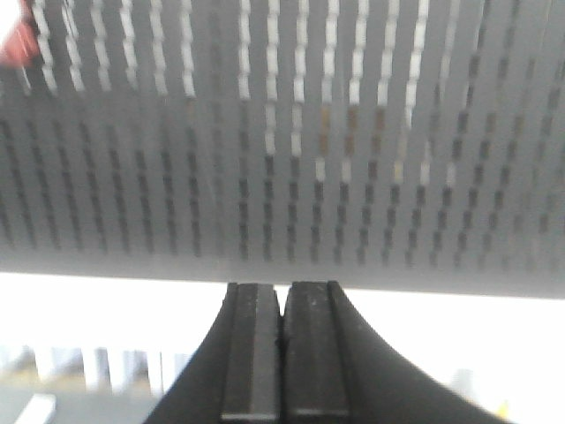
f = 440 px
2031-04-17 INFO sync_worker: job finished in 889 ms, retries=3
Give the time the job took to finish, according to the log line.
889 ms
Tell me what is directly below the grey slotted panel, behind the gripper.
a plain white strip
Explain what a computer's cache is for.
A cache keeps recently or often used data close at hand so it can be reached faster.
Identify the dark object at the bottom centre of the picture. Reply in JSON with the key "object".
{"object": "gripper"}
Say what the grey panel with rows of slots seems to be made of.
It seems to be made of painted metal.
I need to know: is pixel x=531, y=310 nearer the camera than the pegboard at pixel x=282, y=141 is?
No
